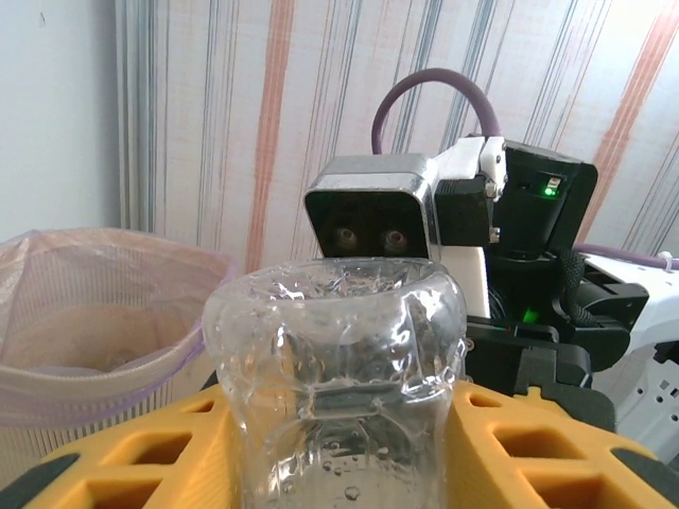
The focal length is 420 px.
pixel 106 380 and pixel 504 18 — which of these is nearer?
pixel 106 380

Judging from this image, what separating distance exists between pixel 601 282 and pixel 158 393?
0.346 meters

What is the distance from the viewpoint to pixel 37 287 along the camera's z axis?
1.552 ft

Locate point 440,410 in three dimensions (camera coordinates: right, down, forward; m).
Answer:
(0.019, 0.029, 0.075)

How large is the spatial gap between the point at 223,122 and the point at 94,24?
26.3 centimetres

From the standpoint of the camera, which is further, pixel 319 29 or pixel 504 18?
pixel 319 29

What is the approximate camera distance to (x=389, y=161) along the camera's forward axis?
0.144m

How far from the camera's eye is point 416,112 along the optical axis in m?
0.643

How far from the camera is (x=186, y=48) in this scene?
0.684m

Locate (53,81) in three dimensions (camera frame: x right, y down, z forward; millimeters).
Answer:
(-444, -269, 645)

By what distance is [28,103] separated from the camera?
2.019 feet

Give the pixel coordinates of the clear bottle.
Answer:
(334, 371)

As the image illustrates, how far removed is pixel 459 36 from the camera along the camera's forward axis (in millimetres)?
593

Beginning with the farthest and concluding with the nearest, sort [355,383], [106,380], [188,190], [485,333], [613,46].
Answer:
[188,190], [613,46], [106,380], [485,333], [355,383]

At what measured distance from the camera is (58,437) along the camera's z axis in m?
0.322

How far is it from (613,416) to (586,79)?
2.010 ft

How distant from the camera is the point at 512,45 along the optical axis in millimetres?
582
